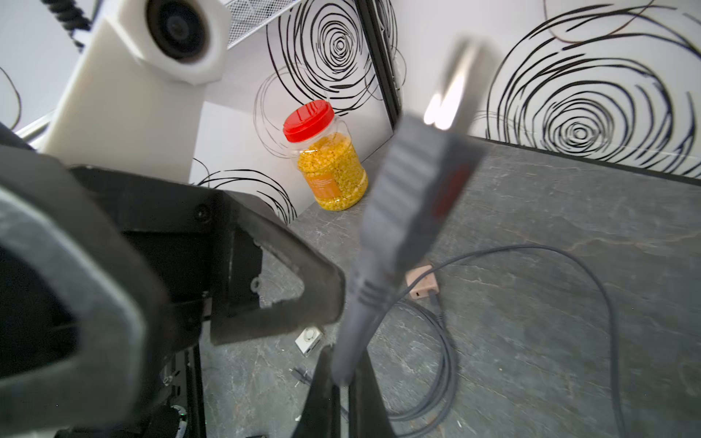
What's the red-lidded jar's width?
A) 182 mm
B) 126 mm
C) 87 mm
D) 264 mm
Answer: B
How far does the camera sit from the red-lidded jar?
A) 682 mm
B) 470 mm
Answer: B
